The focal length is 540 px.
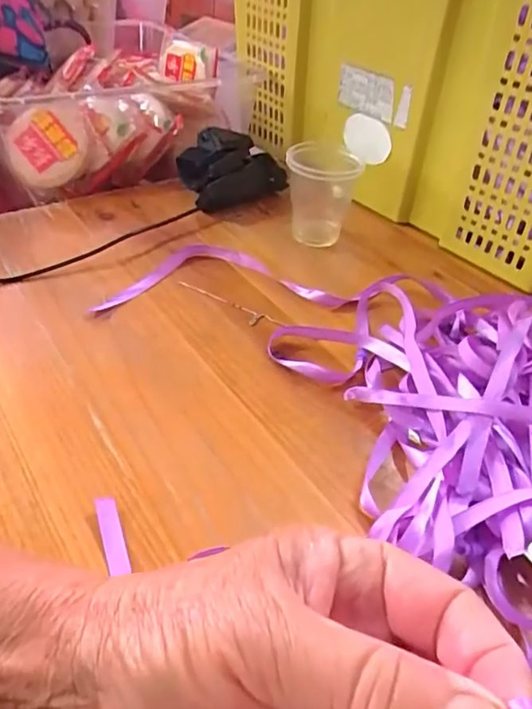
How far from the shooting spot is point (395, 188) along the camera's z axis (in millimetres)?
549

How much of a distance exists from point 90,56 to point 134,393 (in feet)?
1.863

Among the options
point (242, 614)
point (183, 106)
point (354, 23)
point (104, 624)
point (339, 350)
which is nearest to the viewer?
point (242, 614)

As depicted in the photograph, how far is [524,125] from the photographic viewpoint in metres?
0.419

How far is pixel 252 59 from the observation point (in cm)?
64.8

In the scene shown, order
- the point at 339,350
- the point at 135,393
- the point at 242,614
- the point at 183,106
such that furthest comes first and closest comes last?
1. the point at 183,106
2. the point at 339,350
3. the point at 135,393
4. the point at 242,614

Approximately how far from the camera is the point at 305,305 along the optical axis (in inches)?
17.03

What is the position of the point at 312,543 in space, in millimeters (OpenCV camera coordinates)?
(14, 57, 163)

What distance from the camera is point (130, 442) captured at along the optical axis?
1.049 feet

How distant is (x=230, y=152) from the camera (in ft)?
1.836

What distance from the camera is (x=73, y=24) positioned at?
72.1cm

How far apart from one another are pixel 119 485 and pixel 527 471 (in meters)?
0.219

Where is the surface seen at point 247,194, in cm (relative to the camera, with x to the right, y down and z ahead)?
(-1.9, -16.4, 55.8)

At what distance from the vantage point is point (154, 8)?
1.569 meters

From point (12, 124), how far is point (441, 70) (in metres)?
0.400

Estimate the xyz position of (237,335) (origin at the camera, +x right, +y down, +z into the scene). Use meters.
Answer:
(-0.020, -0.014, 0.394)

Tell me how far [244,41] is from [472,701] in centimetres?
71.6

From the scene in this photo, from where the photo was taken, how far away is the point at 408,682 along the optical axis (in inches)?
4.80

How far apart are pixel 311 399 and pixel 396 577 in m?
0.202

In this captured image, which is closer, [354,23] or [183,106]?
[354,23]

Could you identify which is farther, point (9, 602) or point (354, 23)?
point (354, 23)

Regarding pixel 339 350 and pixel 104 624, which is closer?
pixel 104 624

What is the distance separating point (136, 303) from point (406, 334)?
0.670 ft
